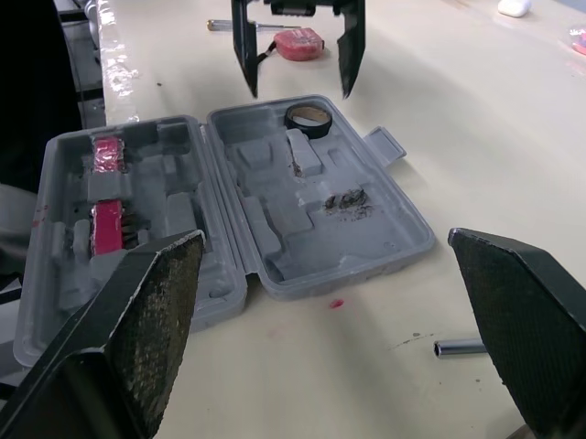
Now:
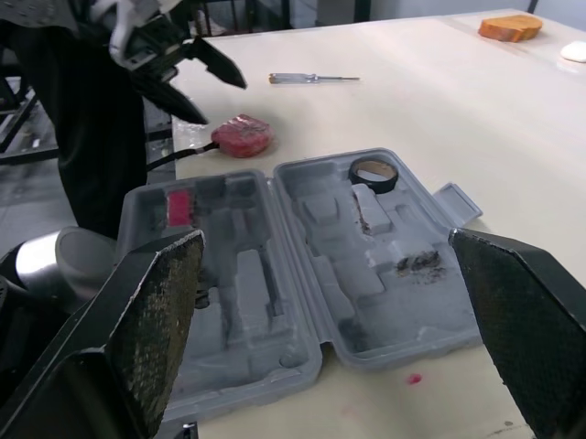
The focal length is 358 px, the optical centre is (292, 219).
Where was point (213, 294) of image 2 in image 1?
[143, 235]
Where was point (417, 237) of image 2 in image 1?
[346, 178]
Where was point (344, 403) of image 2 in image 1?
[270, 328]
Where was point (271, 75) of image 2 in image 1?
[209, 22]
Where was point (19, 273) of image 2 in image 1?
out of view
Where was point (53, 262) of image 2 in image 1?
out of view
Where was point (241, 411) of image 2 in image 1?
hidden
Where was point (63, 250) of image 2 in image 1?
out of view
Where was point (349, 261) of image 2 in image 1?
[280, 201]
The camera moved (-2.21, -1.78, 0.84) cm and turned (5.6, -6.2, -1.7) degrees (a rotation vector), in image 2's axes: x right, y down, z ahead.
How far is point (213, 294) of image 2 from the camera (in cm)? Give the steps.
Same point in image 1: (143, 235)
Lens distortion: small
Corrected for the turn = (143, 235) rotated by (-5.6, 6.2, 1.7) degrees = (185, 265)
Disparity in y = 265 - 294 = -29 px
Pixels from centre = 265 - 219 = 46 px
Depth = (focal length · move down - pixels from centre · move ahead) / disparity = (358 · (-1.78) - 46 · 0.84) / (-29) = (-637.24 - 38.64) / (-29) = -675.88 / (-29) = 23.3 cm
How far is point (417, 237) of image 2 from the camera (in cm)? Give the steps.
Same point in image 1: (346, 178)
Lens distortion: small
Corrected for the turn = (346, 178) rotated by (-5.6, 6.2, 1.7) degrees = (387, 215)
Disparity in x = 387 - 417 = -30 px
Pixels from centre = 387 - 292 = 95 px
Depth = (focal length · move right - pixels from centre · move ahead) / disparity = (358 · (-2.21) - 95 · 0.84) / (-30) = (-791.18 - 79.8) / (-30) = -870.98 / (-30) = 29.0 cm
